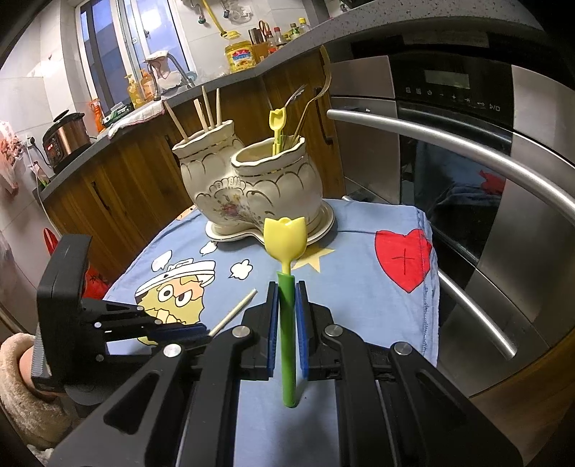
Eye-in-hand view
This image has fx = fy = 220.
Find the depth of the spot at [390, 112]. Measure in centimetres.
29.2 centimetres

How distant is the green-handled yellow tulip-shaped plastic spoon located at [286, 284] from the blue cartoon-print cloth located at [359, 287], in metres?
0.111 metres

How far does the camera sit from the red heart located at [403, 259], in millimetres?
209 millimetres

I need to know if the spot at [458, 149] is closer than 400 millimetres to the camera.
Yes

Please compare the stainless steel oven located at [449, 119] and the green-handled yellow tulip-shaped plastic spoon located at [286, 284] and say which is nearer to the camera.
The green-handled yellow tulip-shaped plastic spoon

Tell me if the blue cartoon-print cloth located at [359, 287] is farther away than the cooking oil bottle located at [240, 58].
No

